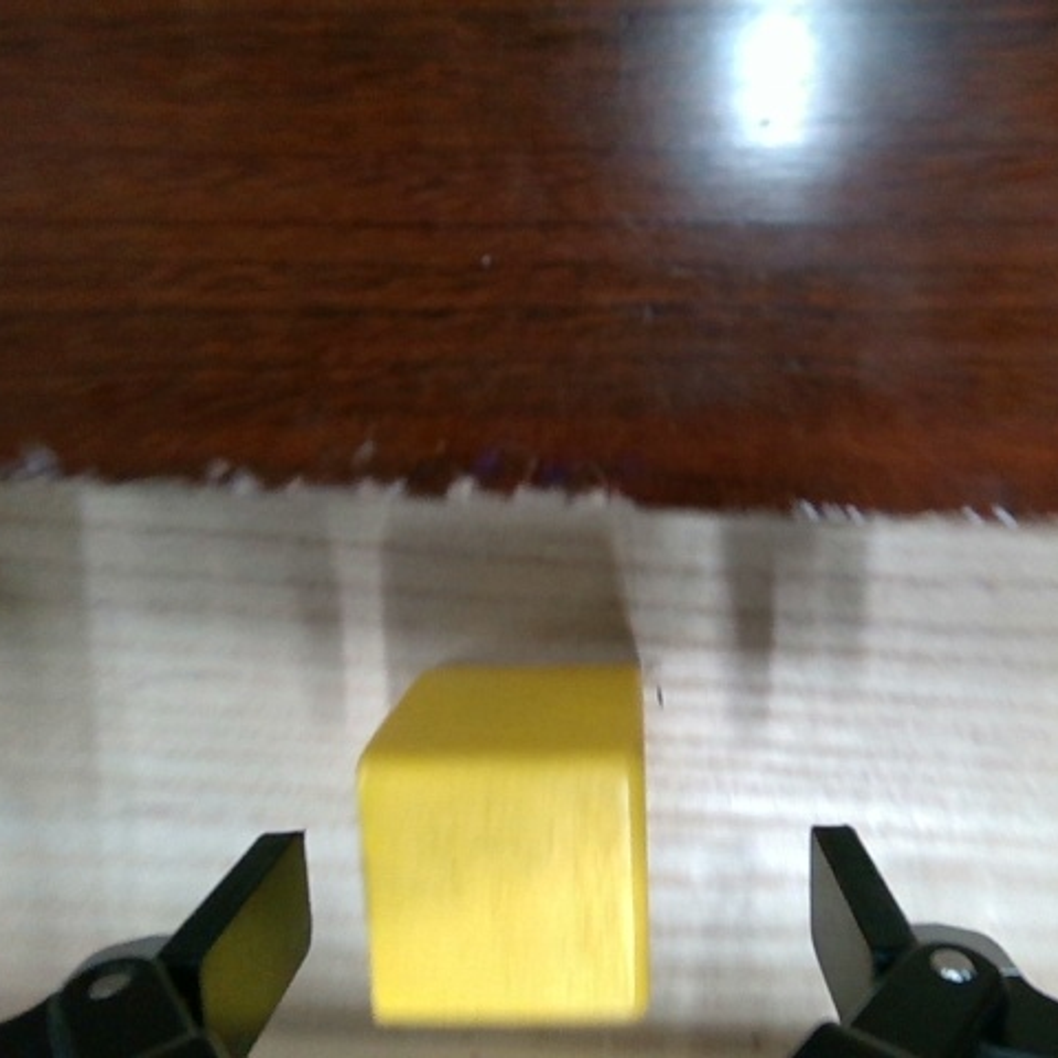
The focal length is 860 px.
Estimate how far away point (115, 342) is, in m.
0.105
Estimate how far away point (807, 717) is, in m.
0.193
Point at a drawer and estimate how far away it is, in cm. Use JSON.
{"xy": [898, 686], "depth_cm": 19.1}
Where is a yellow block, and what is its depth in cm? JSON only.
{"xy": [505, 845], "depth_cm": 13.9}
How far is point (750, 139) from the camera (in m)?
0.102
